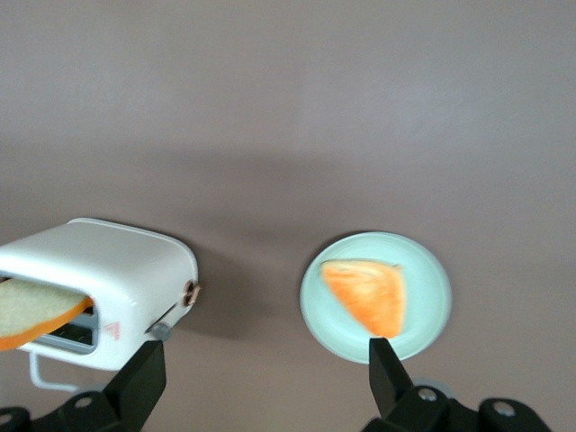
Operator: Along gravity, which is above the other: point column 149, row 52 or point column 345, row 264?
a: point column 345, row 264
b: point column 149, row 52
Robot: a
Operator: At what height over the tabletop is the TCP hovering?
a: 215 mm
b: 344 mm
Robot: b
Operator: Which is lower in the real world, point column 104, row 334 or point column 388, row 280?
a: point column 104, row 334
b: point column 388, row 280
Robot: b
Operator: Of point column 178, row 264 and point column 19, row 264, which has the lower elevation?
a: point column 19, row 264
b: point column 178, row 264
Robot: b
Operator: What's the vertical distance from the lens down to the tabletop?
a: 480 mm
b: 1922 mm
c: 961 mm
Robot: a
